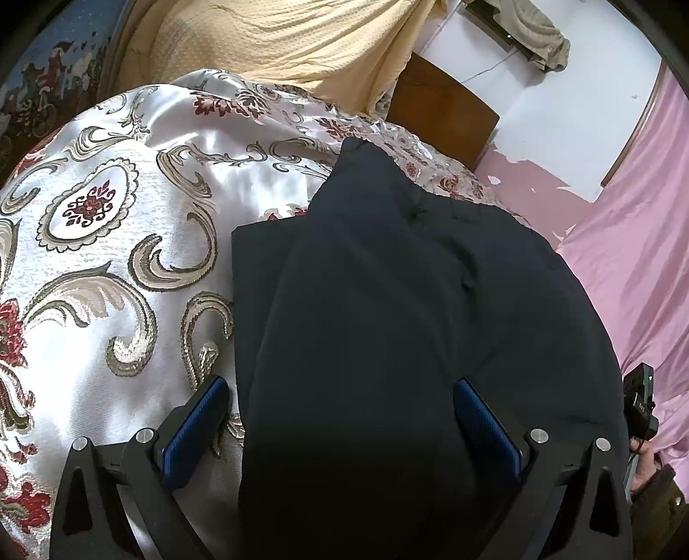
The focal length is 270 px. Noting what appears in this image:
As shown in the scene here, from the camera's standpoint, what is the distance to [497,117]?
1326 mm

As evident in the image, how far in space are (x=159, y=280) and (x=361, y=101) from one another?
1414 millimetres

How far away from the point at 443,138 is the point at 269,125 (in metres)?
1.492

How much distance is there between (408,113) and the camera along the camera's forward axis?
1294 millimetres

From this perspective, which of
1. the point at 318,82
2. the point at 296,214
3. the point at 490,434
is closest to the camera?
the point at 490,434

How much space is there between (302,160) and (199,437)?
1.021 feet

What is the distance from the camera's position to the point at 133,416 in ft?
0.194

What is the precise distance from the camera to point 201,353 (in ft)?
0.314

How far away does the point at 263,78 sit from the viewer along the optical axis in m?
0.646

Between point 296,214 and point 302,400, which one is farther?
point 296,214

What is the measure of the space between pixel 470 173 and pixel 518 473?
1677mm

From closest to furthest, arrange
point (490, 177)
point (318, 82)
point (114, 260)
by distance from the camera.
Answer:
point (114, 260) → point (318, 82) → point (490, 177)

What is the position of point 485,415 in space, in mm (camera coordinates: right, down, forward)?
(50, 46, 76)

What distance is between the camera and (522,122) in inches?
48.39

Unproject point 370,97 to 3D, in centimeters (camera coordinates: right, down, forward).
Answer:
(13.8, -96.2, 118.3)

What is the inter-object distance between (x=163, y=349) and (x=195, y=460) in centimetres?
4.3

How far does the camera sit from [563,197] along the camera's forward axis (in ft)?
3.098

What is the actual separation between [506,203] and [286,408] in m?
1.622

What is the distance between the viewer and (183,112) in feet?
0.660

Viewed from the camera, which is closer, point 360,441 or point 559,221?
point 360,441

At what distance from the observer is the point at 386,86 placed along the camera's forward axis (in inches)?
45.40

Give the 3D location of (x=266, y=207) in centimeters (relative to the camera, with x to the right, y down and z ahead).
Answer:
(-6.1, -5.8, 20.2)

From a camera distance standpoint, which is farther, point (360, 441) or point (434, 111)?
point (434, 111)
